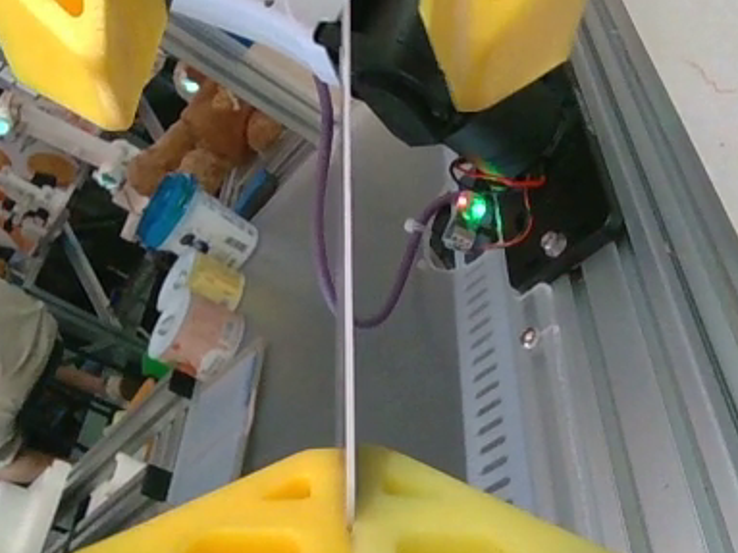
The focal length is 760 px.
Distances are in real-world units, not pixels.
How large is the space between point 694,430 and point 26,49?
0.269m

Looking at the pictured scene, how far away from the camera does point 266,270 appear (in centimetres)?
78.1

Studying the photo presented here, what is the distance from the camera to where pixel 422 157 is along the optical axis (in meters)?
0.601

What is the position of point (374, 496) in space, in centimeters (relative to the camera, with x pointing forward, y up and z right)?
(7.9, -2.2, 0.1)

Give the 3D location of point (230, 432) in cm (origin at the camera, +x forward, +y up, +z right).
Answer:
(63.3, -12.8, -11.5)

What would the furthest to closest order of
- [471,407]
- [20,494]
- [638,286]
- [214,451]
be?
[20,494] > [214,451] > [471,407] > [638,286]

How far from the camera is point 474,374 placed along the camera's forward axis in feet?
1.376

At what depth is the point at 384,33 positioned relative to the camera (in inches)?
14.50

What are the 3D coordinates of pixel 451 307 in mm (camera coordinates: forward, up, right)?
(470, -18, 50)

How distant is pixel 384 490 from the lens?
0.267 ft

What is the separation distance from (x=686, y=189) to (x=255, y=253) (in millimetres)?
559

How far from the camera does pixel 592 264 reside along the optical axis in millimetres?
384

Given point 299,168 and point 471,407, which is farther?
point 299,168

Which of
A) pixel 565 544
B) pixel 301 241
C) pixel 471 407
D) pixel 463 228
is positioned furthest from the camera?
pixel 301 241

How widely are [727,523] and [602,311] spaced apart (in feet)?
0.389

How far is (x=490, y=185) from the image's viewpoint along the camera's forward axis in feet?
1.518

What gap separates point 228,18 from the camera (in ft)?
1.378

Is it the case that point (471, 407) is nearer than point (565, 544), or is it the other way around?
point (565, 544)

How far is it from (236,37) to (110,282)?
310.9cm

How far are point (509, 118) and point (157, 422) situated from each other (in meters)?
0.552

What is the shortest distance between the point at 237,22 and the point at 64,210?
354.4 centimetres

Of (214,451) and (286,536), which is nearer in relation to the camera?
(286,536)

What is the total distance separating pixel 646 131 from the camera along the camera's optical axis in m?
0.396
